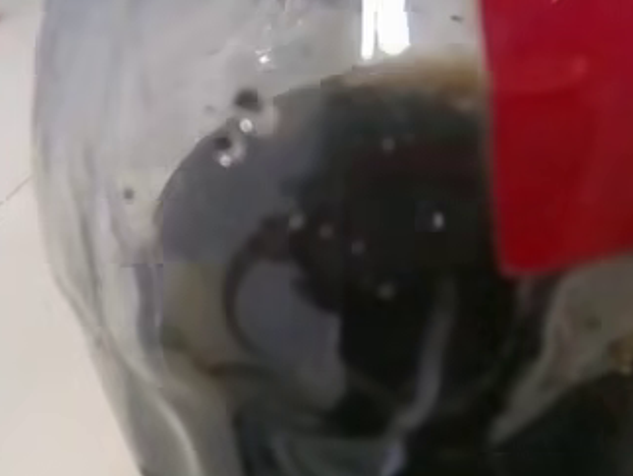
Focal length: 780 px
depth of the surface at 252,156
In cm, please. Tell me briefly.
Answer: The surface at 252,156 is at a depth of 12.5 centimetres.
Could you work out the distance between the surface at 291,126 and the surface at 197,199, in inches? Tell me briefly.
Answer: From the surface at 291,126 to the surface at 197,199 it is 0.8 inches.
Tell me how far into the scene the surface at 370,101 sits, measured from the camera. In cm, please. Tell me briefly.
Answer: The distance from the camera to the surface at 370,101 is 12.5 centimetres.
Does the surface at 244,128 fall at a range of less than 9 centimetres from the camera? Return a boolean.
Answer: false
